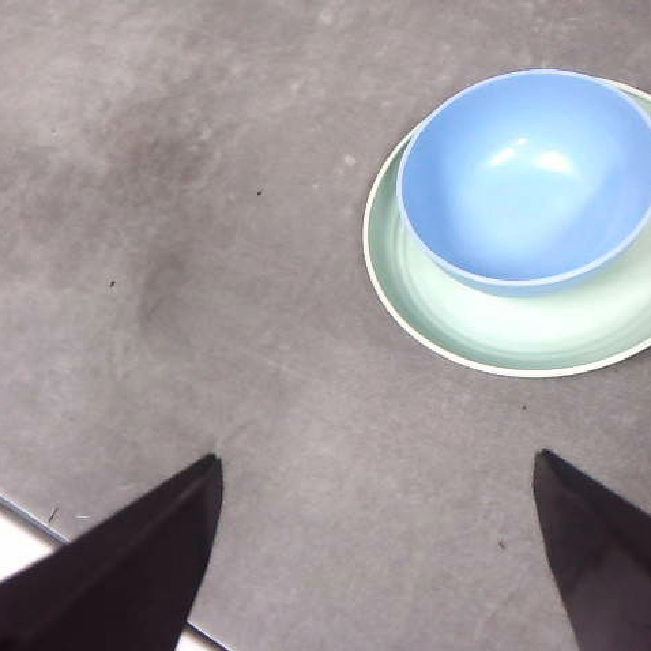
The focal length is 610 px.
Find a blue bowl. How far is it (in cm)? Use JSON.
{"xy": [531, 177], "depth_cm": 38.3}
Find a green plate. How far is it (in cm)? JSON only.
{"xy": [582, 327], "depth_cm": 33.5}
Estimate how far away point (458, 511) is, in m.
0.316
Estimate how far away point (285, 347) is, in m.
0.381
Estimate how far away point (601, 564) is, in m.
0.092
